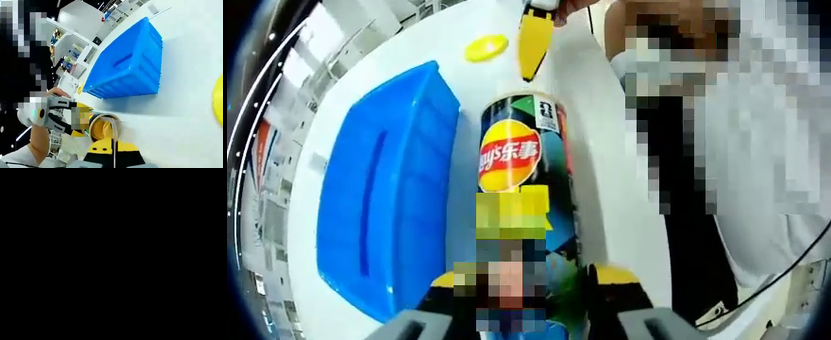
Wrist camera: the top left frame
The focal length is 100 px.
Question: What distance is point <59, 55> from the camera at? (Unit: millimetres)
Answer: About 1343 mm

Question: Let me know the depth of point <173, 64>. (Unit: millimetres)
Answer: About 145 mm

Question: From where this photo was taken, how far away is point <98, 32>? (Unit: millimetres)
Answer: About 2527 mm

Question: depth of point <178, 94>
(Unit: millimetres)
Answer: About 112 mm

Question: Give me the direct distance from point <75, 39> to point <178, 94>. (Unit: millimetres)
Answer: About 1375 mm

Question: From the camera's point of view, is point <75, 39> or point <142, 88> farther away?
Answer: Point <75, 39>

